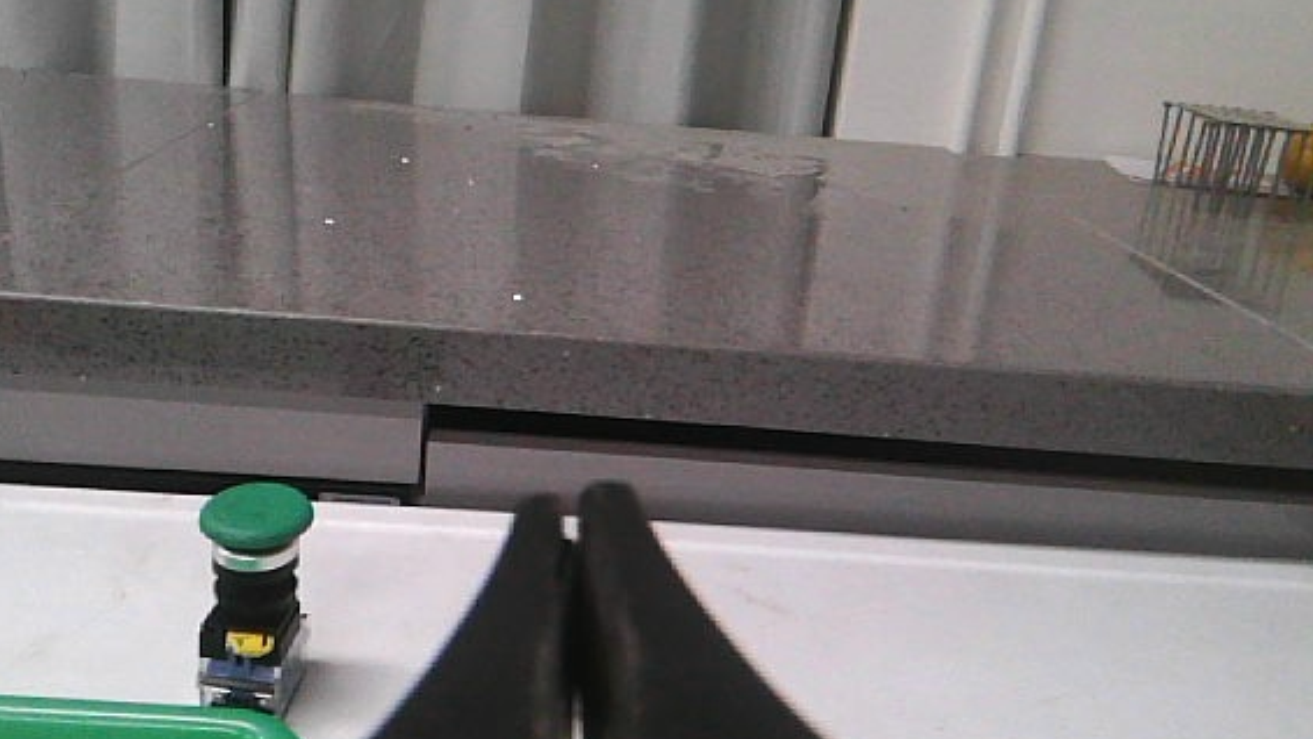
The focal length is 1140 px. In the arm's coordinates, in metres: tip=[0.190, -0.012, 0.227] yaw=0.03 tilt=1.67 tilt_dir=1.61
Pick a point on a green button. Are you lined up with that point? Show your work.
Green button: at (254, 517)
Spot straight below the gripper: below the picture
Error right in the picture ≈ -0.102 m
Error up in the picture ≈ 0.256 m
Picture right, in the arm's axes = (cos(yaw), sin(yaw)) = (cos(0.03), sin(0.03)) = (1.000, 0.030)
Picture up, in the arm's axes = (-sin(yaw), cos(yaw)) = (-0.030, 1.000)
Move = error right × picture right + error up × picture up = -0.102 × (1.000, 0.030) + 0.256 × (-0.030, 1.000) = (-0.110, 0.253) m
Target = tip + move = (0.190, -0.012) + (-0.110, 0.253) = (0.080, 0.241) m
Length of the move = √((-0.110)² + 0.253²) = 0.276 m
Lined up (within 0.02 m)? 0.276 ≥ 0.02, so no
